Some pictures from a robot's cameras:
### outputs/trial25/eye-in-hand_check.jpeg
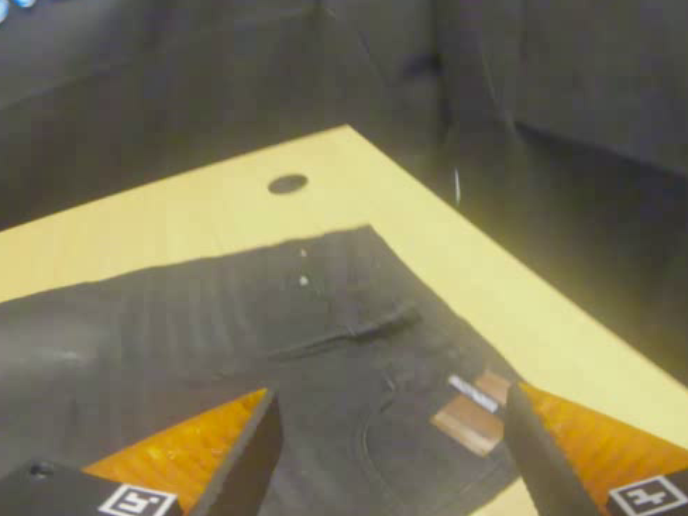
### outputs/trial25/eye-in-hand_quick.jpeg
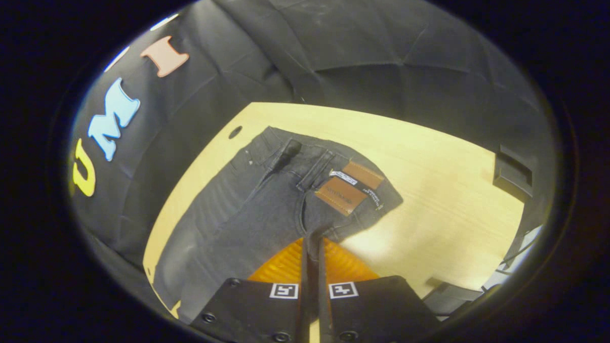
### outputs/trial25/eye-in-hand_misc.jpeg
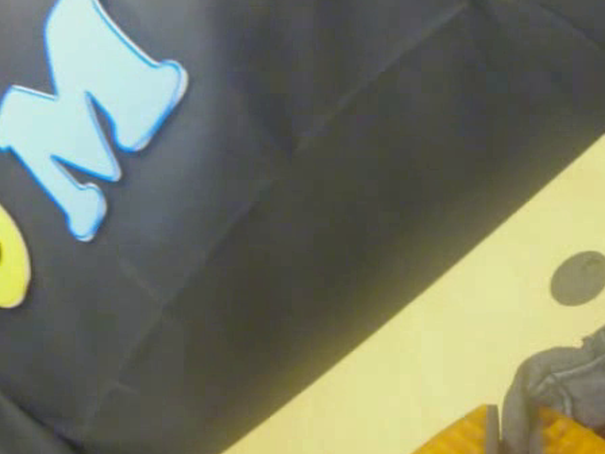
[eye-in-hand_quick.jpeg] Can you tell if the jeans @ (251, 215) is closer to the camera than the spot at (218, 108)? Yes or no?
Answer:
Yes
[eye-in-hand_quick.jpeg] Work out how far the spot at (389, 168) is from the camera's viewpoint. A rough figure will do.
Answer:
18 centimetres
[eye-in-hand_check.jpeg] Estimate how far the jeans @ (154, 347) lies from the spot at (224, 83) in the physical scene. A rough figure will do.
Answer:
55 centimetres
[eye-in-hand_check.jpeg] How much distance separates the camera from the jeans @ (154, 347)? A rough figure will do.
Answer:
38 centimetres
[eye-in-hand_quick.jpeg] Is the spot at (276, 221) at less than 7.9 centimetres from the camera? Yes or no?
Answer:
No
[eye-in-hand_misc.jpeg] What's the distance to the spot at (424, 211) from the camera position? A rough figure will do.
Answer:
58 centimetres
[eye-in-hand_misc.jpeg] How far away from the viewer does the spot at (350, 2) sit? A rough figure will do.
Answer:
47 centimetres
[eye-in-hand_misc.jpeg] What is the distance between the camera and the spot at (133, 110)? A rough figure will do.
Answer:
52 centimetres
